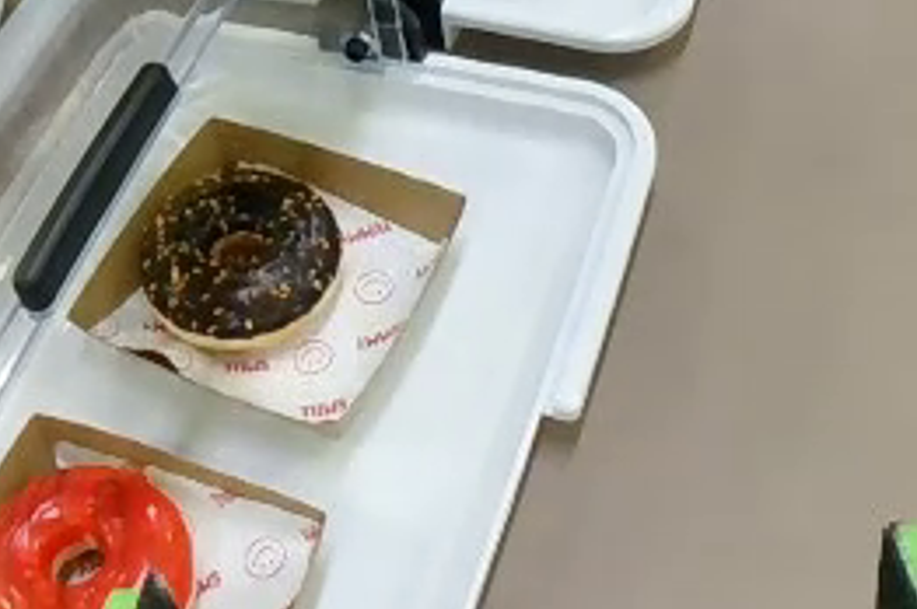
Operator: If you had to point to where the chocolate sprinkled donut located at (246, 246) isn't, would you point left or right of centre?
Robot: right
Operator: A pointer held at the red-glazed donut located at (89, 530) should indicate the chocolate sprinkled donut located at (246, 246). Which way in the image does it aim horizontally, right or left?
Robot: right
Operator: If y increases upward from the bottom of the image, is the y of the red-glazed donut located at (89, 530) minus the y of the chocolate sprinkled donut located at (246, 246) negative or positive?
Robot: negative
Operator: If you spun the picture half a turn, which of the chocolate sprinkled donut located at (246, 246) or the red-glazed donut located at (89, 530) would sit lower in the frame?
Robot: the chocolate sprinkled donut
